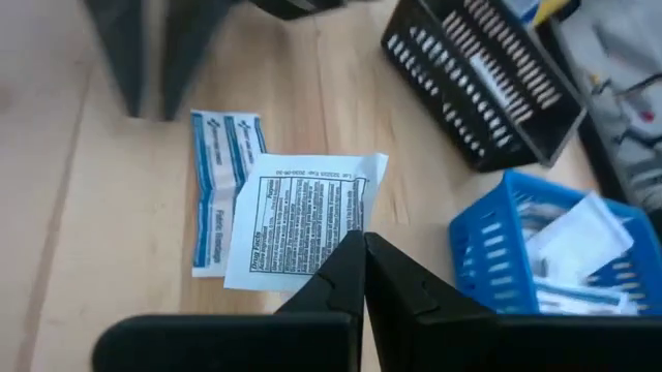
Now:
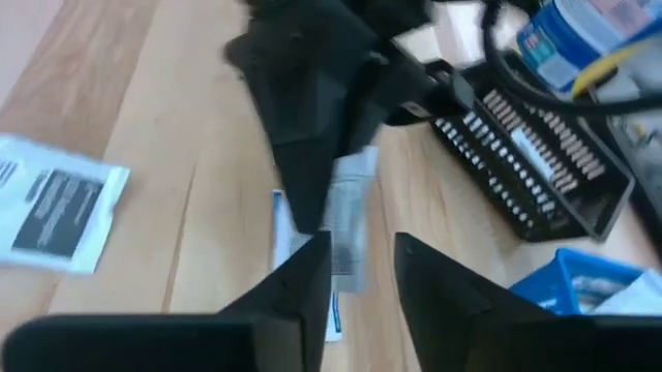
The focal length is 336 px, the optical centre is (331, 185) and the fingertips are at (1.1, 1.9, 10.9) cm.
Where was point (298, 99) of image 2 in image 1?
out of view
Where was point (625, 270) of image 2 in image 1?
[569, 193]
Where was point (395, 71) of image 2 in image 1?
out of view
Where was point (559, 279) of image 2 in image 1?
[504, 204]
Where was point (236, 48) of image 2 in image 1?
out of view
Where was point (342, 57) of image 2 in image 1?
out of view
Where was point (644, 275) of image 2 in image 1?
[586, 198]
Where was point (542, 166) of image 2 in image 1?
[498, 95]
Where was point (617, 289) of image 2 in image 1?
[559, 214]
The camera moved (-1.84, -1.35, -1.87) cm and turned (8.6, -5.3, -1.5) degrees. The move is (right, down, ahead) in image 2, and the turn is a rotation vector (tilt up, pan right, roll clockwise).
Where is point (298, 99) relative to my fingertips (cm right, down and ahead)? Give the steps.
Same point in image 1: out of view, so can't triangulate
Depth ≈ 12.0 cm
Right of the camera = (x - centre x) * depth / focal length = (298 - 331) * 12.0 / 336 = -1.2 cm
Down from the camera = (y - centre y) * depth / focal length = (99 - 185) * 12.0 / 336 = -3.1 cm
Offset = (right, down, depth) - fingertips = (-1.2, -3.1, 12.0) - (1.1, 1.9, 10.9) = (-2.3, -5.0, 1.1) cm
Between the fingers? no
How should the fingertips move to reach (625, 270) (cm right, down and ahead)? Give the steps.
Same point in image 1: (569, 193)
Lens distortion: small
Without the rotation = (569, 193) rotated by (-8.6, 5.3, 1.5) degrees = (623, 254)
Shift in y = 254 - 270 = -16 px
Pixels from centre = 254 - 185 = 69 px
Depth = (focal length * move down - pixels from centre * move ahead) / shift = (336 * (-1.35) - 69 * (-1.87)) / (-16) = (-453.6 - (-129.03)) / (-16) = -324.57 / (-16) = 20.3 cm
Right of the camera ≈ 17.9 cm
Down from the camera ≈ 5.2 cm
Offset = (right, down, depth) - fingertips = (17.9, 5.2, 20.3) - (1.1, 1.9, 10.9) = (16.8, 3.3, 9.4) cm
Between the fingers? no
